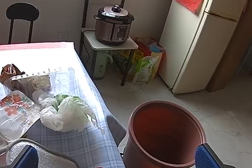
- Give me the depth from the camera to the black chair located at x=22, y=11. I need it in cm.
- It's roughly 107.3 centimetres from the lens.
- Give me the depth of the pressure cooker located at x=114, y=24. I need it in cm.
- It's roughly 135.7 centimetres from the lens.
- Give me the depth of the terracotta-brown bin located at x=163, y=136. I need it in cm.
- It's roughly 73.1 centimetres from the lens.
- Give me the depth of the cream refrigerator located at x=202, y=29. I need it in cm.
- It's roughly 139.4 centimetres from the lens.
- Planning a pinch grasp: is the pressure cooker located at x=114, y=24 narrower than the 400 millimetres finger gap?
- yes
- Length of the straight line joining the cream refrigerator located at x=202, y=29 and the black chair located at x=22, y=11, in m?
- The distance is about 1.339 metres.
